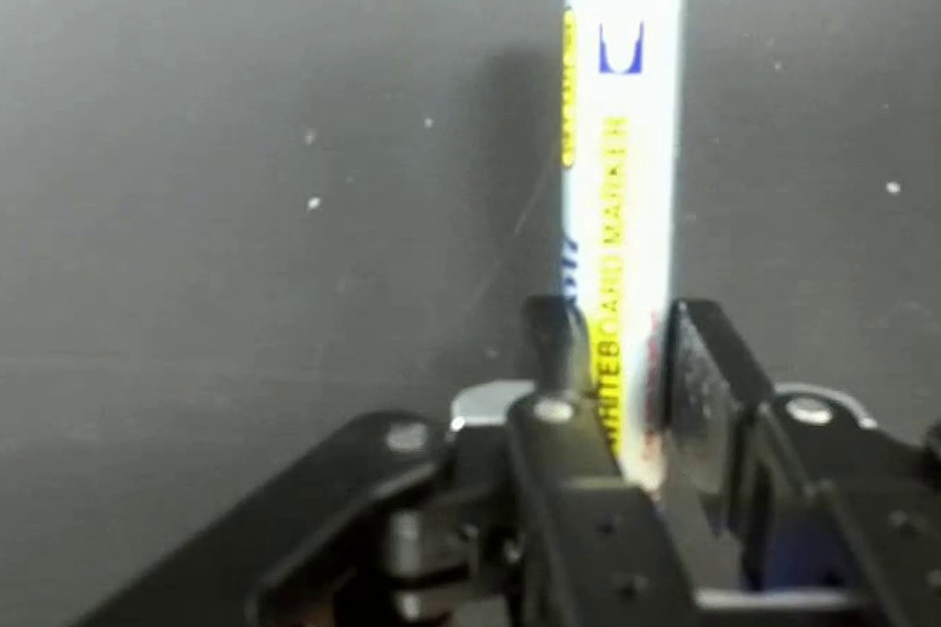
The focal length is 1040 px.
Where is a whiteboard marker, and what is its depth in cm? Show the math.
Pixel: (621, 109)
Endpoints: (562, 201), (675, 205)
Size in the image = √((675 − 562)² + (205 − 201)²) = 113 px
Real size ≈ 1.8 cm
Depth = focal length × real size ÷ size in the image = 1040 × 1.8 ÷ 113 = 16.6 cm
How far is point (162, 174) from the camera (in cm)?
20.8
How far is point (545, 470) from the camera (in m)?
0.112
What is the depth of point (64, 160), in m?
0.207
